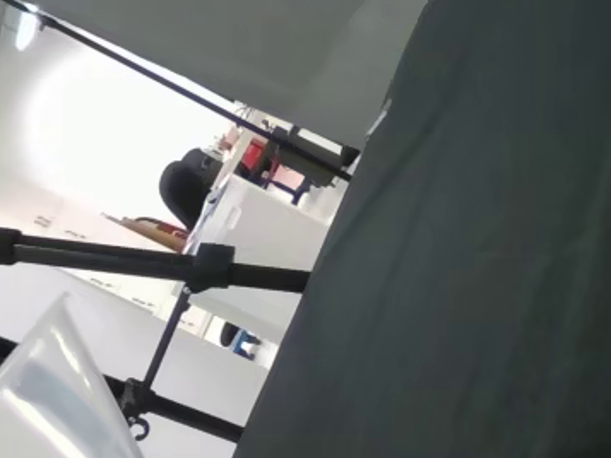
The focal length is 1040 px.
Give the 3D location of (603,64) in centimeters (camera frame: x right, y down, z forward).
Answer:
(11.3, -6.3, 38.8)

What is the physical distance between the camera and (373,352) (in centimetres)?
50.8

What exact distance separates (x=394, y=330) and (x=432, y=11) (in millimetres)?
522

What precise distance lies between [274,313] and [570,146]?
2.559 m

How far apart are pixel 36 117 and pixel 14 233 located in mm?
6290

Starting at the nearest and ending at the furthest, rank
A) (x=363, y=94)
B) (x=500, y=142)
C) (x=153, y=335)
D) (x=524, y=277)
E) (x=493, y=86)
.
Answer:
(x=524, y=277) → (x=500, y=142) → (x=493, y=86) → (x=363, y=94) → (x=153, y=335)

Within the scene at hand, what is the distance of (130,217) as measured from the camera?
7.135 meters

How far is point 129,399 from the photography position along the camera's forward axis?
1037 millimetres

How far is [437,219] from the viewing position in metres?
0.518

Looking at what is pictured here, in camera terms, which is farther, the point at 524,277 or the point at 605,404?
the point at 524,277

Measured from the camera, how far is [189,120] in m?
7.057

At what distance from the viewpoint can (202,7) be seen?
4.794 feet

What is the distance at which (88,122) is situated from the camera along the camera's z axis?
6.971 metres

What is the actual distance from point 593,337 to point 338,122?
4.258 ft

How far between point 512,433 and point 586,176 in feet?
0.314

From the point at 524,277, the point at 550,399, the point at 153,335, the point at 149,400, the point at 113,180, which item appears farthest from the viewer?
the point at 113,180

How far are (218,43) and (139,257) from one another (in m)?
0.695

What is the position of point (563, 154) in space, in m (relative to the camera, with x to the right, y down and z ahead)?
(0.095, -0.027, 0.378)

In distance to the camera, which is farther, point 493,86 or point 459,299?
point 493,86

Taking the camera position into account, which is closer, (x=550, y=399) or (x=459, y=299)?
(x=550, y=399)

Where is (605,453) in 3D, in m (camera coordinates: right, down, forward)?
(0.070, 0.053, 0.241)

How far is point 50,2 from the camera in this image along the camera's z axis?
5.151 ft

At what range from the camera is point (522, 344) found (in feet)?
1.069
